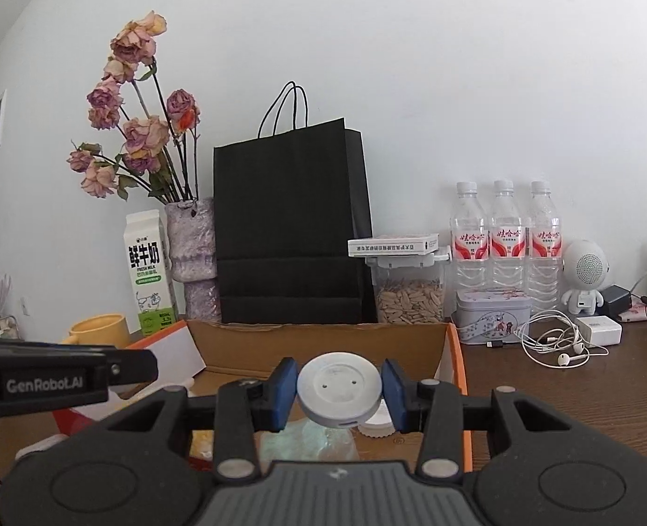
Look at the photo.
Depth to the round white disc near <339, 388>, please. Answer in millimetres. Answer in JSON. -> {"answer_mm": 121}
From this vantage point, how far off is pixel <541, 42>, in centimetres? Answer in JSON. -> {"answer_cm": 43.8}
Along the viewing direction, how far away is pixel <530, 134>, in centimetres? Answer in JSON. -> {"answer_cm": 48.0}
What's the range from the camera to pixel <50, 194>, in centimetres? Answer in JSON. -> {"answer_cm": 96.3}
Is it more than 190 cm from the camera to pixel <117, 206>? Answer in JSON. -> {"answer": false}
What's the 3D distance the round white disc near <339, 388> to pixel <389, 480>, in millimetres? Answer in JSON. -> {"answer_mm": 72}
